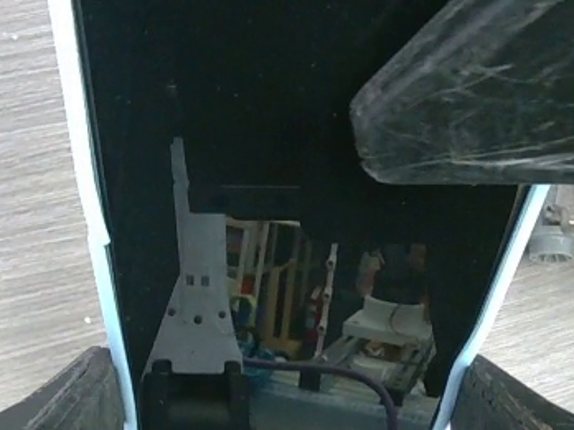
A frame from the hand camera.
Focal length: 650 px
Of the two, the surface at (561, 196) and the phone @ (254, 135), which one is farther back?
The surface at (561, 196).
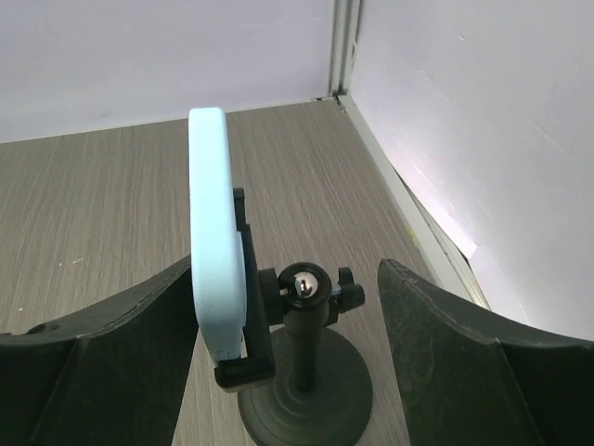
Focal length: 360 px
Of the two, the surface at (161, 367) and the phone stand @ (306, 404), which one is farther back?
The phone stand @ (306, 404).
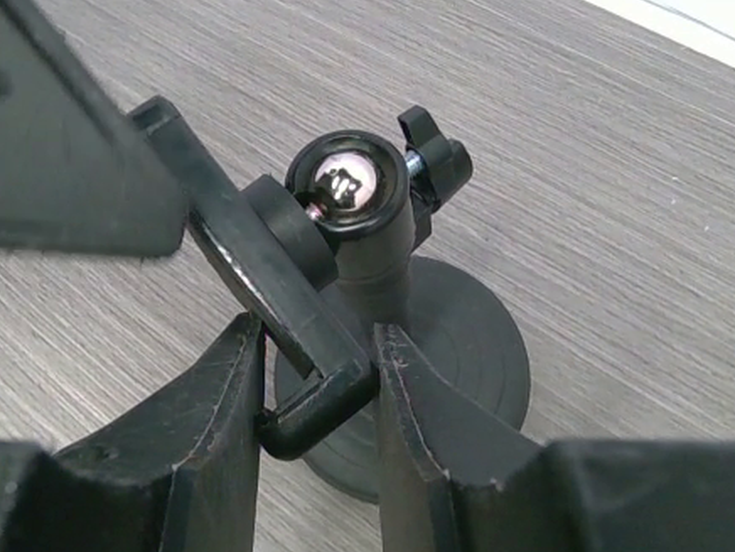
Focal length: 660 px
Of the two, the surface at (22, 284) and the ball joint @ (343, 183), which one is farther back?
The surface at (22, 284).
